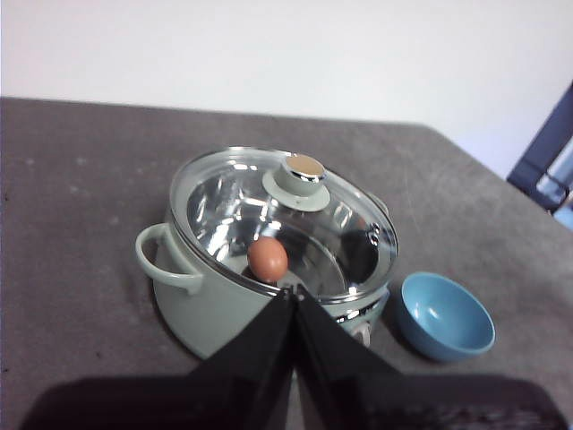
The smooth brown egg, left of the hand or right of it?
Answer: Left
